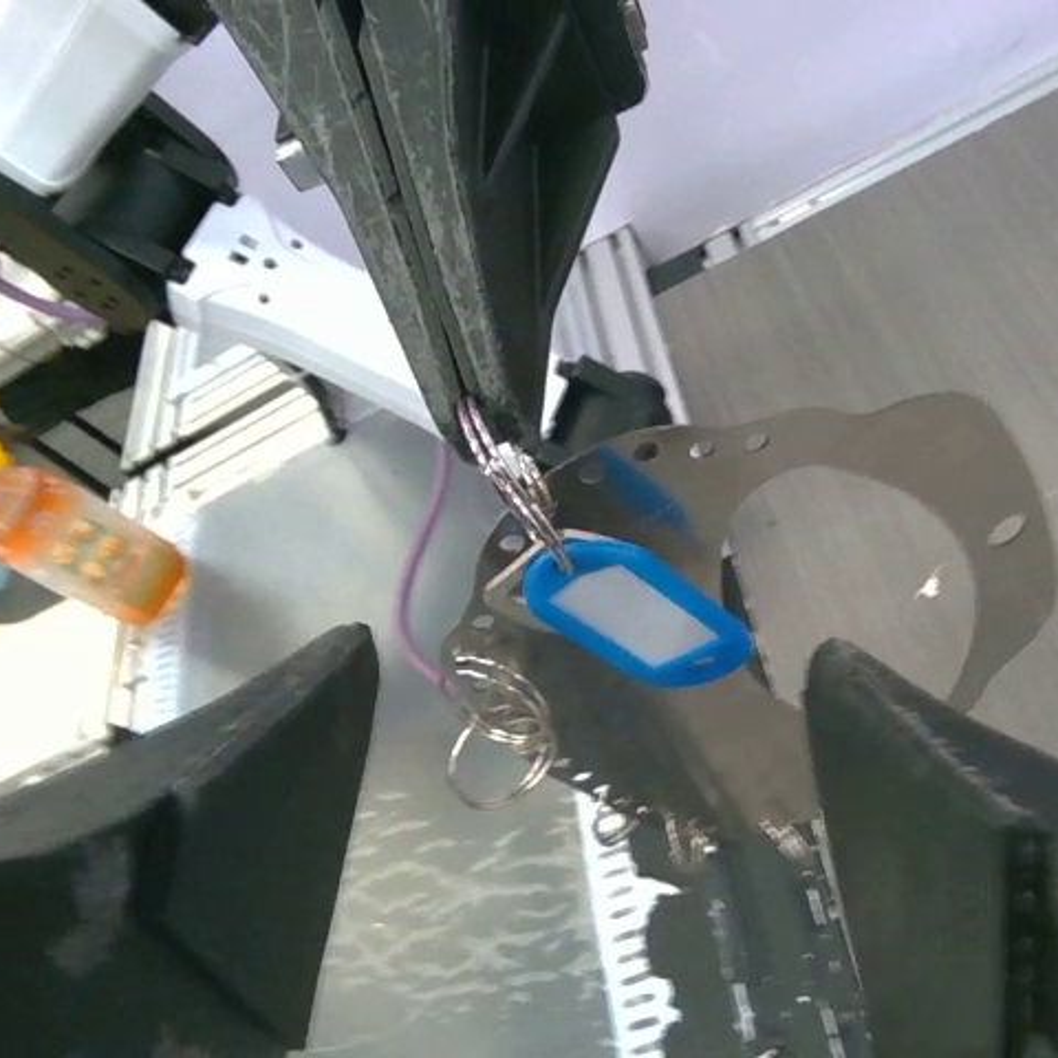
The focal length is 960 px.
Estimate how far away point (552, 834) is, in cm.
54.8
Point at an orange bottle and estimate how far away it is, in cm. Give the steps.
Pixel: (42, 523)
Edges: (25, 573), (76, 488)
Apparent span = √((76 − 25)² + (573 − 488)²) = 99 px
Real span ≈ 7.4 cm
Depth = focal length × real span ÷ apparent span = 960 × 7.4 ÷ 99 = 71.8 cm
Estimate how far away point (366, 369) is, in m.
0.470
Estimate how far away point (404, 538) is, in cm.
72.7
